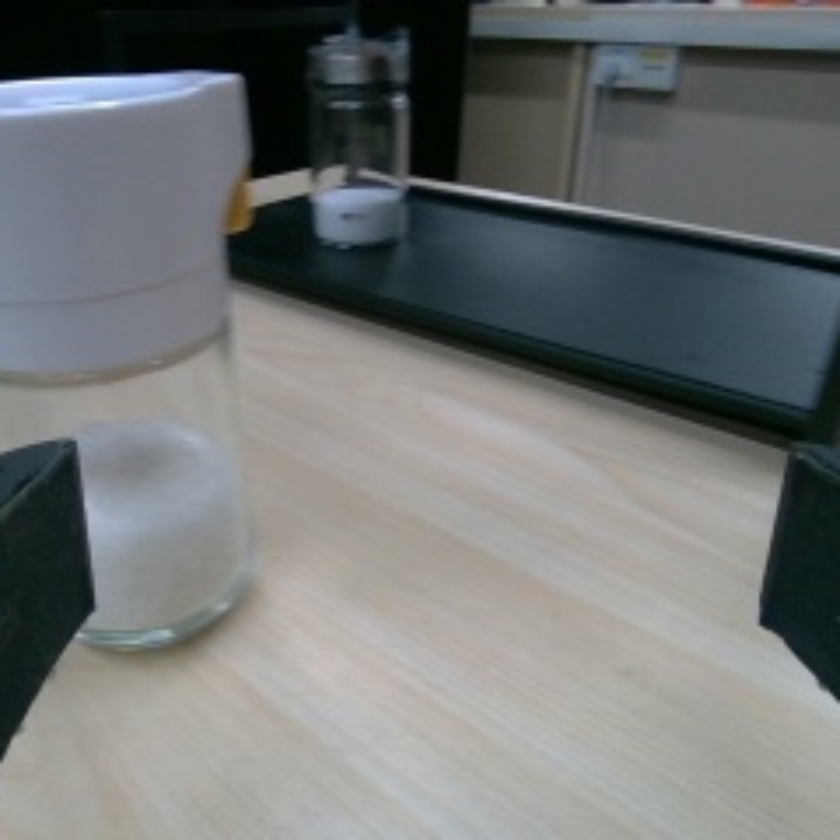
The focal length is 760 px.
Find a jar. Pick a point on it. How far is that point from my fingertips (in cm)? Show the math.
Where the fingertips would meet: at (416, 464), depth ≈ 11.2 cm
Jar: at (358, 68), depth ≈ 40.8 cm
Ahead = object depth - fingertip depth = 40.8 - 11.2 = 29.6 cm
Right of the fingertips ≈ -0.7 cm
Down from the fingertips ≈ -19.6 cm
Straight-line distance = √(ahead² + right² + down²) = √(29.6² + (-0.7)² + (-19.6)²) = 35.5 cm
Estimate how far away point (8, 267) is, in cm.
13.6
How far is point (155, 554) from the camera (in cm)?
17.5
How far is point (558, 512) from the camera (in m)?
0.244
